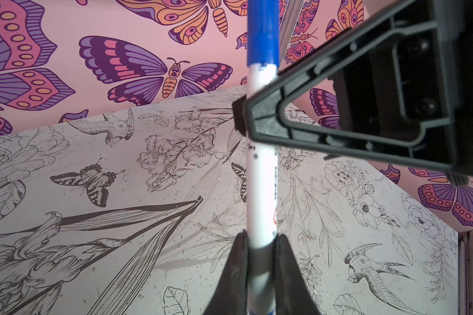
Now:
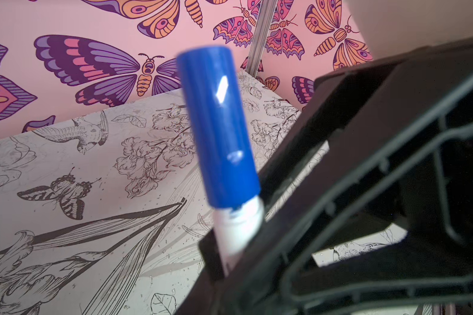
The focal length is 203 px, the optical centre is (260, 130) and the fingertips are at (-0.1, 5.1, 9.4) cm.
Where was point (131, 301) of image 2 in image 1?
[145, 291]
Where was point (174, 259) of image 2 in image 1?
[188, 255]
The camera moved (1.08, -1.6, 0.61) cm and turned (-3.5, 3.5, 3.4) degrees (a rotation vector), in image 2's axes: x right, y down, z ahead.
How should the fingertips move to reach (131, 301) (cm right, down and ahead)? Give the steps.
Match in image 1: (145, 291)
Lens distortion: small
With the camera's turn undone = (145, 291) rotated by (3.5, -3.5, -3.4) degrees = (143, 284)
Parallax in y = 284 - 301 = -17 px
Pixels from centre = 284 - 130 = 154 px
Depth = (focal length · move down - pixels from centre · move ahead) / parallax = (203 · (-1.6) - 154 · 0.61) / (-17) = (-324.8 - 93.94) / (-17) = -418.74 / (-17) = 24.6 cm
Right of the camera ≈ -15.6 cm
Down from the camera ≈ 19.5 cm
Offset = (right, down, depth) - fingertips = (-15.6, 19.5, 24.6) - (-0.1, 5.1, 9.4) = (-15.5, 14.4, 15.2) cm
If I closed now, would that point be between the fingertips? no
